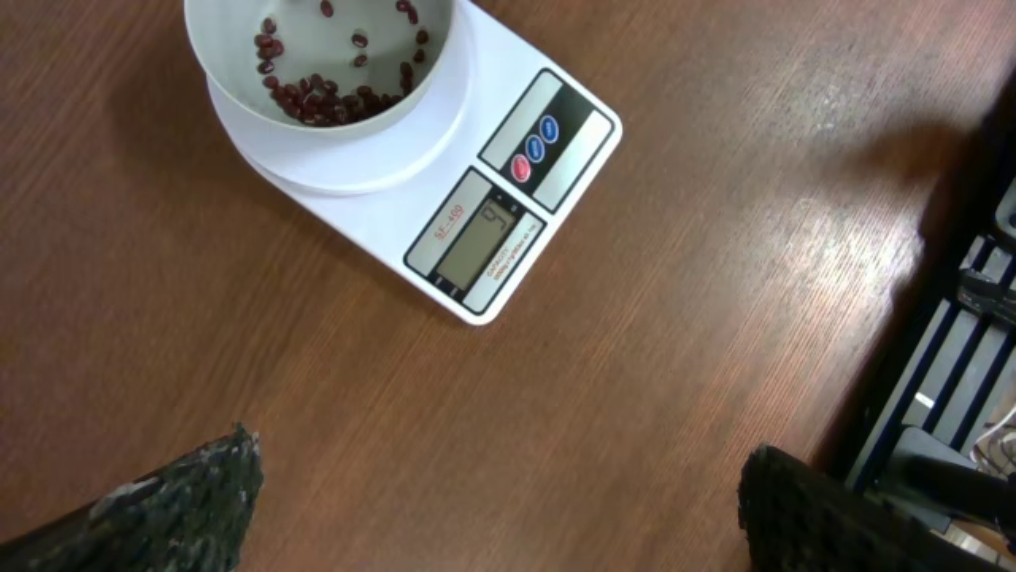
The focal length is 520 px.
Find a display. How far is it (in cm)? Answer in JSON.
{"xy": [492, 223], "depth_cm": 29.8}
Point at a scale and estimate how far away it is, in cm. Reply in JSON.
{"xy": [481, 167], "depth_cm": 29.7}
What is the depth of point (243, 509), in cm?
8.9
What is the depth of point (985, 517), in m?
0.252
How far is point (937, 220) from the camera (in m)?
0.336
